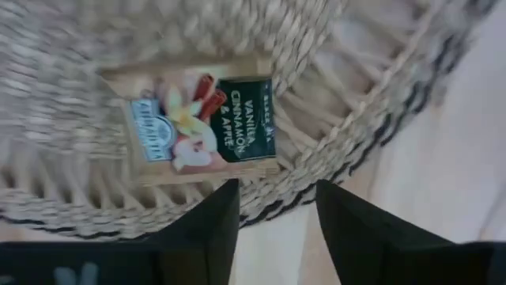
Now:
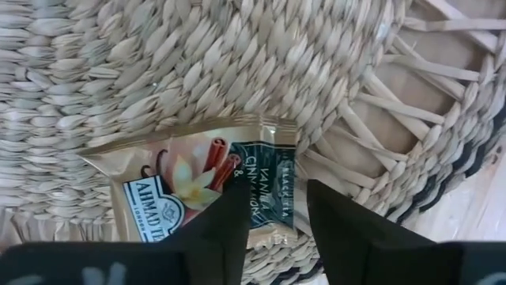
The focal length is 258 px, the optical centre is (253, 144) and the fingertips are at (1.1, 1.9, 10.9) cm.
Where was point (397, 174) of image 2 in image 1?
[359, 113]
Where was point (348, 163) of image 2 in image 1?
[320, 104]
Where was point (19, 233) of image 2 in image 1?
[46, 168]
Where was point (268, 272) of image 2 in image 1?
[256, 205]
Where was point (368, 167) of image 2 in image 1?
[337, 108]
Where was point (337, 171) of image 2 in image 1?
[312, 112]
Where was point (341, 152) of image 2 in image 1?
[315, 95]
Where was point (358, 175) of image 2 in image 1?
[329, 115]
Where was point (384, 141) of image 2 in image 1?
[347, 83]
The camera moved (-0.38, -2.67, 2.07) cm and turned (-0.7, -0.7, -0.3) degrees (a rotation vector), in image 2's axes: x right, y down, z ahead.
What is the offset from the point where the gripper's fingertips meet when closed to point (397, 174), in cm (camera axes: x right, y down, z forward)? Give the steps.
Same point in image 1: (359, 113)
Lens distortion: small
With the camera's turn undone = (359, 113) rotated by (0.7, 0.7, 0.3) degrees = (363, 110)
Disparity in y = 110 − 174 = -64 px
Pixels from centre = 110 − 144 = -34 px
Depth = (focal length × move down − pixels from centre × move ahead) / disparity = (258 × (-2.67) − (-34) × 2.07) / (-64) = (-688.86 − (-70.38)) / (-64) = -618.48 / (-64) = 9.7 cm
Right of the camera = (x − centre x) × depth / focal length = (397 − 253) × 9.7 / 258 = 5.4 cm
Down from the camera = (y − centre y) × depth / focal length = (174 − 144) × 9.7 / 258 = 1.1 cm
Offset = (right, down, depth) − fingertips = (5.4, 1.1, 9.7) − (1.1, 1.9, 10.9) = (4.3, -0.8, -1.2) cm
Would the fingertips close on that exact spot? maybe
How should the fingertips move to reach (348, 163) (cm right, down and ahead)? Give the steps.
Same point in image 1: (320, 104)
Lens distortion: small
With the camera's turn undone = (320, 104) rotated by (0.7, 0.7, 0.3) degrees = (324, 101)
Disparity in y = 101 − 163 = -62 px
Pixels from centre = 101 − 144 = -43 px
Depth = (focal length × move down − pixels from centre × move ahead) / disparity = (258 × (-2.67) − (-43) × 2.07) / (-62) = (-688.86 − (-89.01)) / (-62) = -599.85 / (-62) = 9.7 cm
Right of the camera = (x − centre x) × depth / focal length = (348 − 253) × 9.7 / 258 = 3.6 cm
Down from the camera = (y − centre y) × depth / focal length = (163 − 144) × 9.7 / 258 = 0.7 cm
Offset = (right, down, depth) − fingertips = (3.6, 0.7, 9.7) − (1.1, 1.9, 10.9) = (2.5, -1.2, -1.2) cm
Would the fingertips close on that exact spot? maybe
